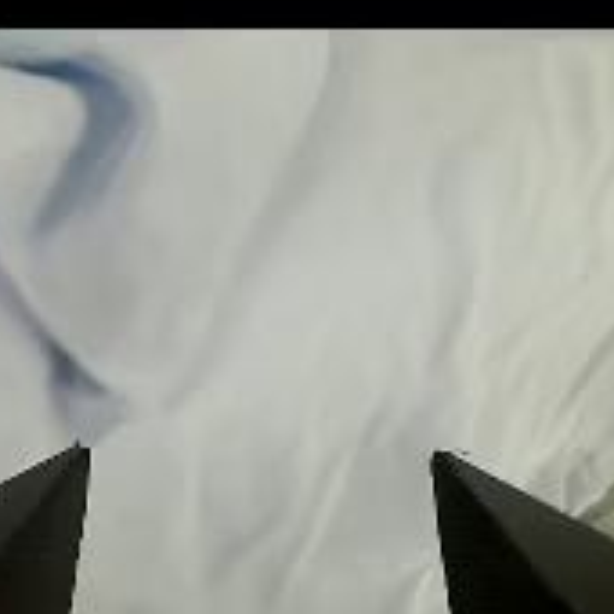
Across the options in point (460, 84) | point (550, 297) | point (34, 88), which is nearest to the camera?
point (34, 88)

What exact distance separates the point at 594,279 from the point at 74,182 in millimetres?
292

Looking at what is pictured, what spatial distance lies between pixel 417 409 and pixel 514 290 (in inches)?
2.97

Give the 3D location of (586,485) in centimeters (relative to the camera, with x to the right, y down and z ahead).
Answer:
(17.7, 11.3, 55.0)

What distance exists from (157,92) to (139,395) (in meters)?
0.114

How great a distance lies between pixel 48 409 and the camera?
0.309 m

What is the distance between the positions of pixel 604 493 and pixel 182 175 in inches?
15.45

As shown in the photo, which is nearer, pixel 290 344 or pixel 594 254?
pixel 290 344

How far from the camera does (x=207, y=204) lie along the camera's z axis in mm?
312

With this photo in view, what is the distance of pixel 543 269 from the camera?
0.436 m

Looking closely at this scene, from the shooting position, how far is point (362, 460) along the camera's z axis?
0.418 meters

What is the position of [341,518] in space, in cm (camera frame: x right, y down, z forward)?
(1.7, 10.4, 42.6)

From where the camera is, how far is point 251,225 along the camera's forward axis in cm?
32.7

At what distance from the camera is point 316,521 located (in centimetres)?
41.6

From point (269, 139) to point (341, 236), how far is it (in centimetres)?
5.6

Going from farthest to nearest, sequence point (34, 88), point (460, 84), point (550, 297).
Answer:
point (550, 297) > point (460, 84) > point (34, 88)

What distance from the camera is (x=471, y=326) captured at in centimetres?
42.3

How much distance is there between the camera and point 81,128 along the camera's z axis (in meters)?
0.275

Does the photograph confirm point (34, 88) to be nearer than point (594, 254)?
Yes

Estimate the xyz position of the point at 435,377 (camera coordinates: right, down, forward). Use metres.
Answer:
(0.062, 0.034, 0.423)

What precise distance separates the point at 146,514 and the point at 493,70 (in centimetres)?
23.2

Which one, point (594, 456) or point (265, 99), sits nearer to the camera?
point (265, 99)

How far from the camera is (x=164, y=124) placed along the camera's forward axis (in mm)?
290
